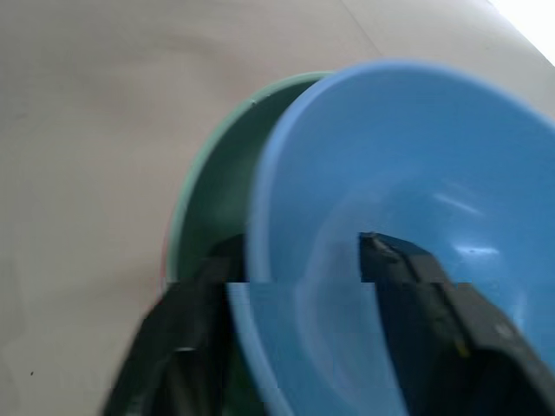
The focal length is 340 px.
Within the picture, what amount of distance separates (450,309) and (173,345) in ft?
0.172

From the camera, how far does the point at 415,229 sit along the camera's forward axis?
0.138 m

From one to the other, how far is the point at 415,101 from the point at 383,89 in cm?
1.8

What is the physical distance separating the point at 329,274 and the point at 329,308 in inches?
0.45

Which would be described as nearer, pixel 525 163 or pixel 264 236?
pixel 264 236

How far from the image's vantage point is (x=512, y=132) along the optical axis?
13.0 cm

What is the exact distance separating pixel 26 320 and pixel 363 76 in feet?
0.503

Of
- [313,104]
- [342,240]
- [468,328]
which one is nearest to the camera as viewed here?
[468,328]

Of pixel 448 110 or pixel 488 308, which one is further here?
pixel 448 110

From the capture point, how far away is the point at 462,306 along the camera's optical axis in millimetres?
66

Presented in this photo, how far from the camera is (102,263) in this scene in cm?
15.1

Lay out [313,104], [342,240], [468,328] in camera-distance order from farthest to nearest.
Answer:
[342,240] → [313,104] → [468,328]

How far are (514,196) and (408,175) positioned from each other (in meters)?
0.046

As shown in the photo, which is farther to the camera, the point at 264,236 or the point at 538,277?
the point at 538,277

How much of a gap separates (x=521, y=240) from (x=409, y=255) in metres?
0.089

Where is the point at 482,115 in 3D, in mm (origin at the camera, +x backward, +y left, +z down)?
(-128, -79, -35)

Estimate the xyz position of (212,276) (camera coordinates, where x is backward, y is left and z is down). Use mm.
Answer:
(-71, 12, 14)

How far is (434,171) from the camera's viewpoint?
0.138 metres

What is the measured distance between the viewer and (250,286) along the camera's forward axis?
0.235ft

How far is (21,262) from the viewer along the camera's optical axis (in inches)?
5.58

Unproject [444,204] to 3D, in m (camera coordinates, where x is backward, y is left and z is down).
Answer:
(-0.141, -0.071, -0.001)

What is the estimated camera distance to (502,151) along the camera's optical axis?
134mm

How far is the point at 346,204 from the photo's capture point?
0.127 metres
